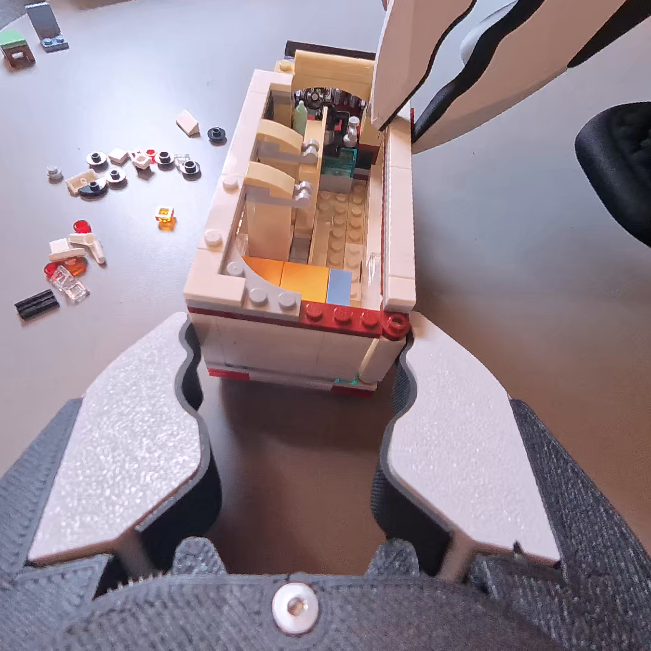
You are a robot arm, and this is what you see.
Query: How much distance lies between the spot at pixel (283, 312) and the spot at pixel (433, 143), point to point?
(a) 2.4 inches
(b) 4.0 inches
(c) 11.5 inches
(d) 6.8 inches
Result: (b) 4.0 inches
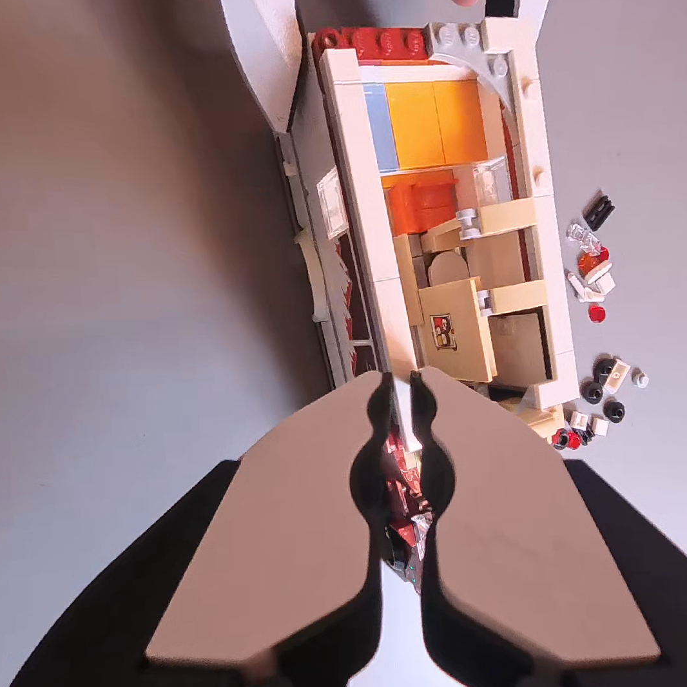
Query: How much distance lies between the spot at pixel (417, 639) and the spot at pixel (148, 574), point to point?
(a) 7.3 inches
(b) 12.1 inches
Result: (a) 7.3 inches
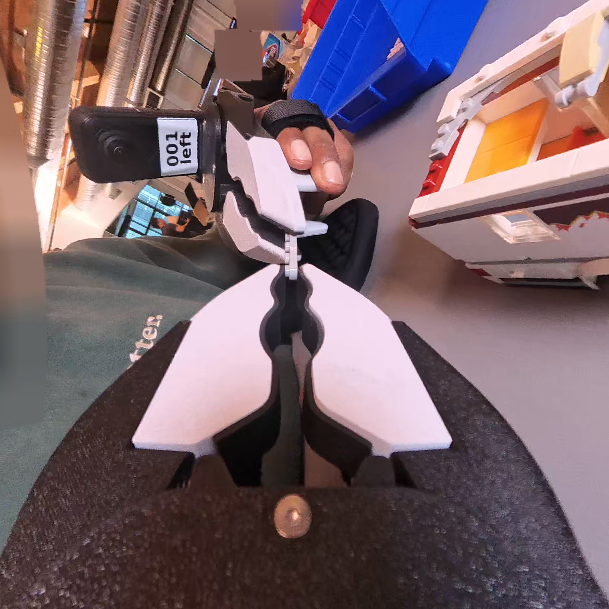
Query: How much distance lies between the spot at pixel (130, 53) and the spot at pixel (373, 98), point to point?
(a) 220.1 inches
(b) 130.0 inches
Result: (a) 220.1 inches
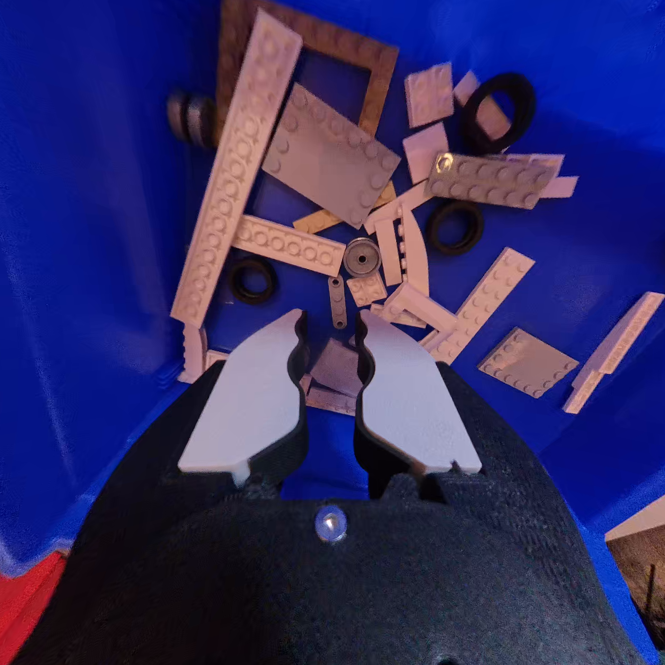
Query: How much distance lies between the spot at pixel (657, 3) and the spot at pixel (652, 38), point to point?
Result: 0.3 inches
